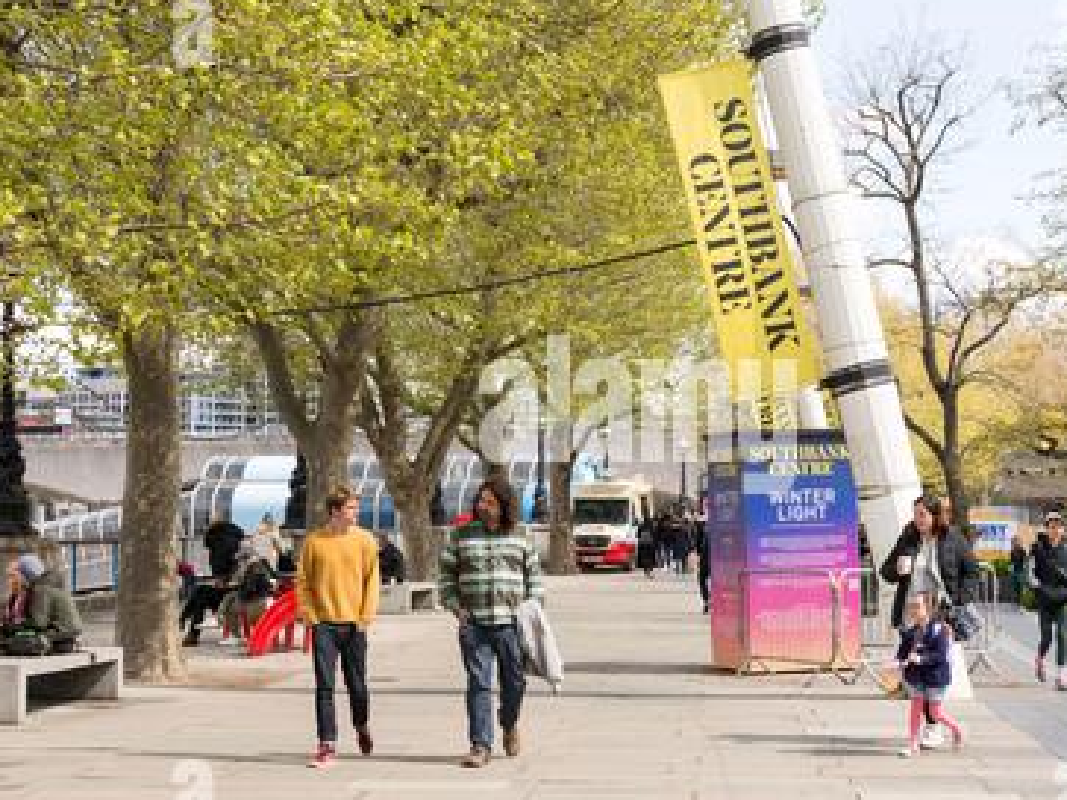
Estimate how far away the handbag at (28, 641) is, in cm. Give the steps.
Opposite edges: (0, 644), (51, 644)
True span: about 40.9 cm
Apparent span = 51 - 0 = 51 px
Focal length: about 1950 px
Distance from the camera = focal length * true span / apparent span = 1950 * 40.9 / 51 = 1563.8 cm
